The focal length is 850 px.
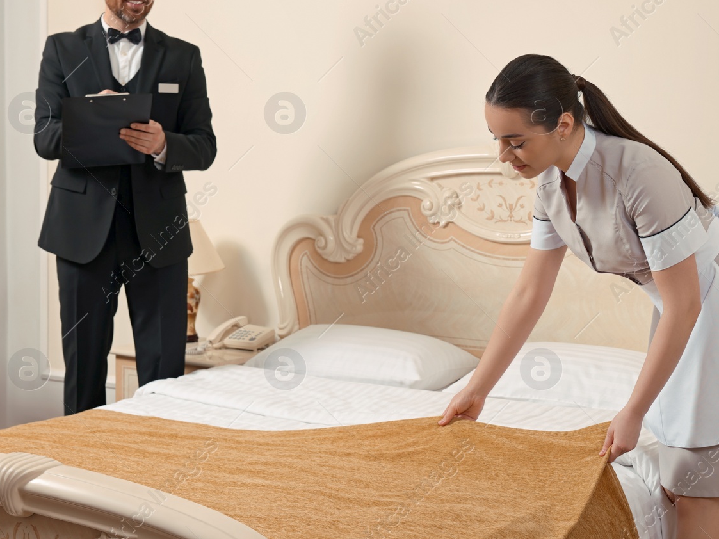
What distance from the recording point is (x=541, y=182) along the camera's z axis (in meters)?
1.65

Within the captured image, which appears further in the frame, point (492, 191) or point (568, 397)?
point (492, 191)

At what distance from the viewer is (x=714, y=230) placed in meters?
1.60

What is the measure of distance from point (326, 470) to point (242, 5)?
236cm

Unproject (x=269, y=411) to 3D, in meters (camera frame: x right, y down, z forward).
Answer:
(-0.24, 0.38, 2.33)

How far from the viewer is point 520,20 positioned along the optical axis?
2916mm

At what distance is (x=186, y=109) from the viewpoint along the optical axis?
9.40ft

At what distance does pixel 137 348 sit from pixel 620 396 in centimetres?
155

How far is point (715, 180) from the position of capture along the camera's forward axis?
2628 mm

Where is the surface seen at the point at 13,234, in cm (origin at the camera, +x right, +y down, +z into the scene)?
(-165, -17, 419)

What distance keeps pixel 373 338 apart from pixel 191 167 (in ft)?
2.68

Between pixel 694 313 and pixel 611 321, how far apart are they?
1.32m

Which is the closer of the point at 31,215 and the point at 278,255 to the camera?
the point at 278,255

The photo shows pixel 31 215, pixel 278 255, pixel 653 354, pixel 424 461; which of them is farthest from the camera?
pixel 31 215

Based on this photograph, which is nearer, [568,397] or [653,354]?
[653,354]

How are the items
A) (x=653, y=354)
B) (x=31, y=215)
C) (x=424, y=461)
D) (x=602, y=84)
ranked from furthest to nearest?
(x=31, y=215), (x=602, y=84), (x=424, y=461), (x=653, y=354)

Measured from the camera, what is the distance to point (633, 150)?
1.49 meters

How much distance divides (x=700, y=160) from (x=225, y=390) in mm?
1644

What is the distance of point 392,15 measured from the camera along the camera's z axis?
3176 mm

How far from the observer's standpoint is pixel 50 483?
1289mm

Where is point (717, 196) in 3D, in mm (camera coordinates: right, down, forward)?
(1137, -230, 2628)

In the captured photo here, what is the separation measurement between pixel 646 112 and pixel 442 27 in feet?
2.70

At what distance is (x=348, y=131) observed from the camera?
3320mm
